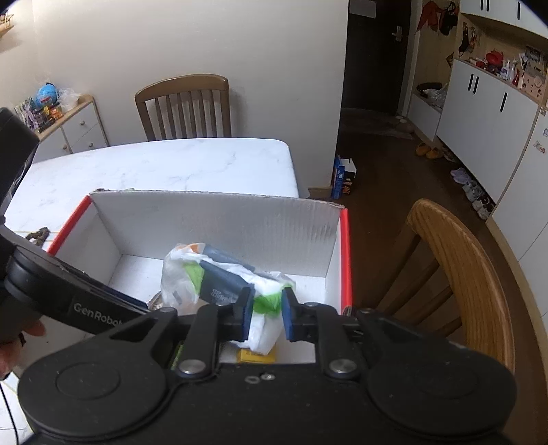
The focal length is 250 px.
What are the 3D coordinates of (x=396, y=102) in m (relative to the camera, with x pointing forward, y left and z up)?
(2.412, -1.472, 1.534)

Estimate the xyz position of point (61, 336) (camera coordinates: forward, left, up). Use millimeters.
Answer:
(191, 225, -111)

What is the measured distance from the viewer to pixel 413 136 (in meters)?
2.213

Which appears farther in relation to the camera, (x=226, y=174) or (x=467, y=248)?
(x=226, y=174)

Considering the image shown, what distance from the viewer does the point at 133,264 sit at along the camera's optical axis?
1.004 ft

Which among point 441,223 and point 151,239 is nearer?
point 151,239

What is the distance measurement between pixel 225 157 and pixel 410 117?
2747mm

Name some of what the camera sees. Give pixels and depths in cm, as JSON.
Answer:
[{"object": "wooden chair", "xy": [459, 274], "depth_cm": 29.4}]

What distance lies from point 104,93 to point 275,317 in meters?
1.444

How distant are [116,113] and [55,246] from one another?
4.196 feet

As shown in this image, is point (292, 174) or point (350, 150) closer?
point (292, 174)

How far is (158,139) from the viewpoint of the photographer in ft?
3.783

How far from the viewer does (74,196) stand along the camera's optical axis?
16.76 inches

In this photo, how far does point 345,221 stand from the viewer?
0.201m

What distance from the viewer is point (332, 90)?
3.474ft

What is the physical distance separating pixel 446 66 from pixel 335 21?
1834mm

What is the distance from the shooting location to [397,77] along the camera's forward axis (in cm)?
219.8

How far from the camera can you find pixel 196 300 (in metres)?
0.189
